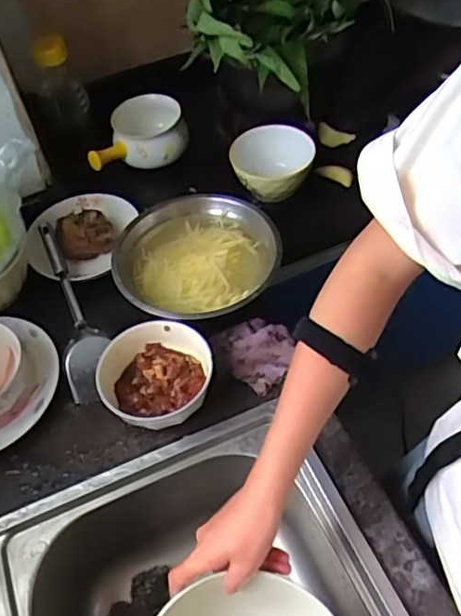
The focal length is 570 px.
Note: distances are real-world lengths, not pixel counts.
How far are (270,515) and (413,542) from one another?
0.695 ft

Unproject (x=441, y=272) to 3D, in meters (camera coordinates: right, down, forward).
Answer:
(0.146, -0.025, 0.393)

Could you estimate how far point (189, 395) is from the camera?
68.1cm

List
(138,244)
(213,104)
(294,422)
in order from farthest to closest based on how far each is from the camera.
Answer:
(213,104) → (138,244) → (294,422)

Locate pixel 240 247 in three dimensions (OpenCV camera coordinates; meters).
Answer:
(0.014, -0.089, 0.839)

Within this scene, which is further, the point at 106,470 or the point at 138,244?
the point at 138,244

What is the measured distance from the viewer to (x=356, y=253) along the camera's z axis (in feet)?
1.516

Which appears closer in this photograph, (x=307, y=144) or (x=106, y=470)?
(x=106, y=470)

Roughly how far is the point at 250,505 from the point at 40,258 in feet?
1.793

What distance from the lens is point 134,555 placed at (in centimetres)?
76.2

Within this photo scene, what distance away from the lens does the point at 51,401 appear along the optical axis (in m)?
0.729

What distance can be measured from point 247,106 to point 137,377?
0.587 meters

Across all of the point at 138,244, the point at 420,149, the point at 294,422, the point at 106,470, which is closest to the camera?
the point at 420,149

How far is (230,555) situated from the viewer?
1.612 feet

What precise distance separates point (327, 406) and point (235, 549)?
149 mm

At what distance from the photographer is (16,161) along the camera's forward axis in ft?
2.184

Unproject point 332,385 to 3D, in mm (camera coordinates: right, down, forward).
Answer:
(87, 66, 484)

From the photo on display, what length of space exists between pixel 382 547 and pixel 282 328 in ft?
1.002

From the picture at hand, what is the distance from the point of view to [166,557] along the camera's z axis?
2.520 feet

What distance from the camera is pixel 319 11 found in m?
0.797

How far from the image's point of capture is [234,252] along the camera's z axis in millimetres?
830

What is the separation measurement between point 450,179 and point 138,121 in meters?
0.797

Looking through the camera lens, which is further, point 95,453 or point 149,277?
point 149,277
